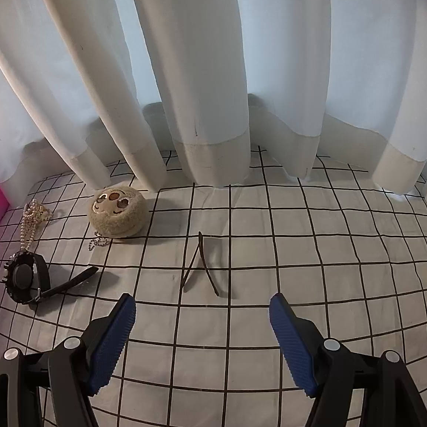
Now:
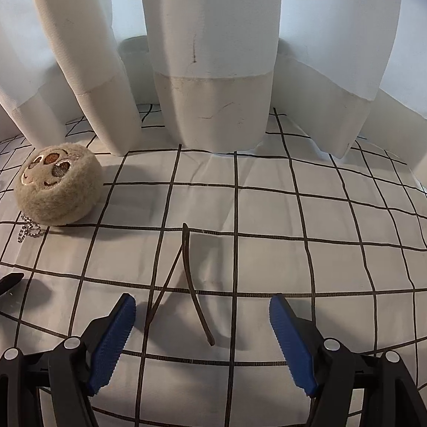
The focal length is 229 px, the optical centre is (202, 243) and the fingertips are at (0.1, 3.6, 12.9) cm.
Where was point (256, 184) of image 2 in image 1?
[242, 205]
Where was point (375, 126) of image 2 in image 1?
[337, 146]
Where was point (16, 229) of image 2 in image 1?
[85, 242]
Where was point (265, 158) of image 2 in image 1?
[249, 186]
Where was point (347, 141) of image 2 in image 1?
[305, 167]
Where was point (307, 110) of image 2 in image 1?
[278, 147]
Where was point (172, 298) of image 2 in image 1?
[195, 273]
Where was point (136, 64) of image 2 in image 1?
[157, 123]
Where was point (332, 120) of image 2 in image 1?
[293, 154]
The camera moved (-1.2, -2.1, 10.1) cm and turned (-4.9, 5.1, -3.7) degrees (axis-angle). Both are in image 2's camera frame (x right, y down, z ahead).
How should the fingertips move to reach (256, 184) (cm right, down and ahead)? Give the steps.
Match in image 1: (242, 205)
Lens distortion: small
Without the rotation = (242, 205) rotated by (4.9, -5.1, 3.7) degrees = (225, 187)
Parallax in x = 225 - 256 = -31 px
Pixels from centre = 225 - 202 = 23 px
Depth = (focal length · move right - pixels from centre · move ahead) / parallax = (229 · (-1.2) - 23 · 10.1) / (-31) = (-274.8 - 232.3) / (-31) = -507.1 / (-31) = 16.4 cm
Right of the camera ≈ 4.0 cm
Down from the camera ≈ -4.4 cm
From the fingertips = (right, down, depth) - fingertips = (4.0, -4.4, 16.4) - (0.1, 3.6, 12.9) = (3.9, -8.0, 3.5) cm
Between the fingers? no
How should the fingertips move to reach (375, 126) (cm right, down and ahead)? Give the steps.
Match in image 1: (337, 146)
Lens distortion: too large to triangulate
Depth by eye ≈ 17.5 cm
Right of the camera ≈ 19.4 cm
Down from the camera ≈ -13.2 cm
From the fingertips = (right, down, depth) - fingertips = (19.4, -13.2, 17.5) - (0.1, 3.6, 12.9) = (19.3, -16.8, 4.6) cm
Between the fingers? no
